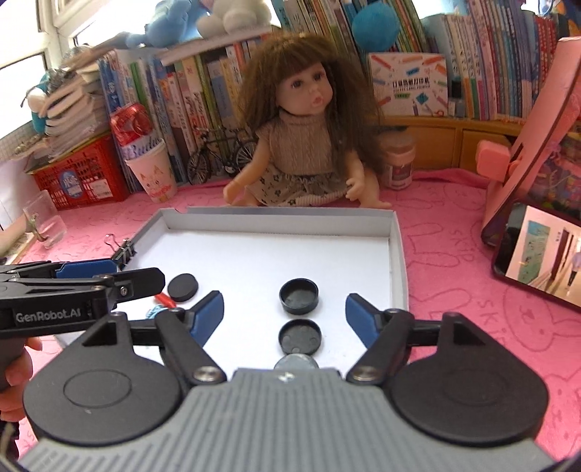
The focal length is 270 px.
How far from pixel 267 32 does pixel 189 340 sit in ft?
1.374

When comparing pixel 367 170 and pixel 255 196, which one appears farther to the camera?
pixel 255 196

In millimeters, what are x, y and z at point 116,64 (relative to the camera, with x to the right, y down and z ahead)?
(-313, -306, 352)

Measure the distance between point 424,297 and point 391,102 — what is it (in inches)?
11.06

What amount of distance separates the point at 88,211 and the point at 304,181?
0.503 meters

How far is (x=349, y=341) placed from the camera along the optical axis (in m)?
0.194

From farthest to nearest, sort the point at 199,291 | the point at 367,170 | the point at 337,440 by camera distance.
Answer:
the point at 367,170 → the point at 199,291 → the point at 337,440

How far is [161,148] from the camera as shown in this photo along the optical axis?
0.410 m

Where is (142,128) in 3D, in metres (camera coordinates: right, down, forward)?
(-0.234, -0.167, 0.372)

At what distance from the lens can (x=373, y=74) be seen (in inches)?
12.77

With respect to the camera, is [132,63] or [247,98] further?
[132,63]

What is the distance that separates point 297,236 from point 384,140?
6.90 inches

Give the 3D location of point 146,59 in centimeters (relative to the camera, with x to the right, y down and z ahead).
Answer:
(-25.8, -31.5, 37.3)

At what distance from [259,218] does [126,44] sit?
0.455 meters

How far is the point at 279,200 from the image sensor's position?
1.234 feet

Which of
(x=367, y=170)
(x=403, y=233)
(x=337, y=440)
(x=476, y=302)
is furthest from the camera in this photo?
(x=367, y=170)

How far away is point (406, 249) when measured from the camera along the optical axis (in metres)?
0.265

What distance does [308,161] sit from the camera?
1.107ft

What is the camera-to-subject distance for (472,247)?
0.246m

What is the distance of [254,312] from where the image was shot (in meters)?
0.232

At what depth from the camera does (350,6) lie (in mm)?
311

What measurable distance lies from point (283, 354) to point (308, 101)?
0.262m

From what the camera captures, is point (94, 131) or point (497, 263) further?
point (94, 131)
